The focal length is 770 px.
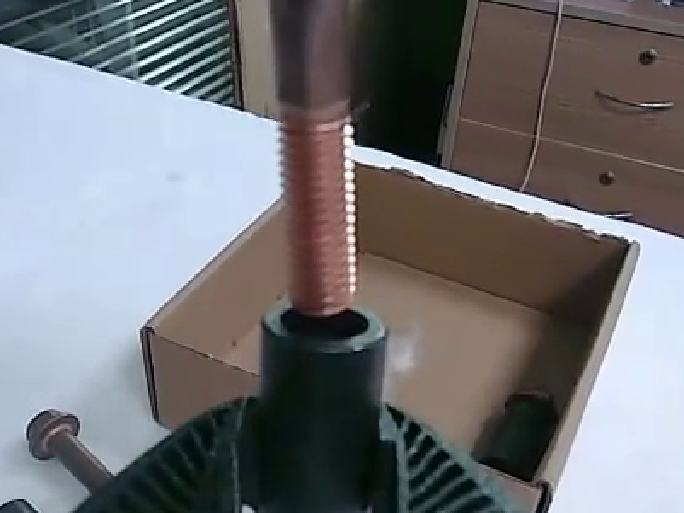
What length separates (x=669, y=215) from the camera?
1103 millimetres

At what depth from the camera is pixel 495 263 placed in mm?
374

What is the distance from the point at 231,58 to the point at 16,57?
0.608 m

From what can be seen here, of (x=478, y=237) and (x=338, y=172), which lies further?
(x=478, y=237)

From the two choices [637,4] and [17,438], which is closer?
[17,438]

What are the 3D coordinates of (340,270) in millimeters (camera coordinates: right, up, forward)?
(0, -2, 113)

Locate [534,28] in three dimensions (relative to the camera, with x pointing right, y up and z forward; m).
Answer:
(0.255, 0.301, 1.043)

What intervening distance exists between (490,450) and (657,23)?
0.853 m

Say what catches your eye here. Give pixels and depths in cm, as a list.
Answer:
- upright sleeve (321,368): 11.4 cm

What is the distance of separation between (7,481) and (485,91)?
0.945 meters

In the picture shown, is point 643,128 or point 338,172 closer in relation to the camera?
point 338,172

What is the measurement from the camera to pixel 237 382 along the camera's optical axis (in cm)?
27.2

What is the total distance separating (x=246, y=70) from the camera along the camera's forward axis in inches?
45.57

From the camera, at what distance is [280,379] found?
0.385 ft

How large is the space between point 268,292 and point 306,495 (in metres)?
0.235

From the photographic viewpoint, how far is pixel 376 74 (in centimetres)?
148.9

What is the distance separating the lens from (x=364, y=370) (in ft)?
0.382

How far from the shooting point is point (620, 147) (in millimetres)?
1081
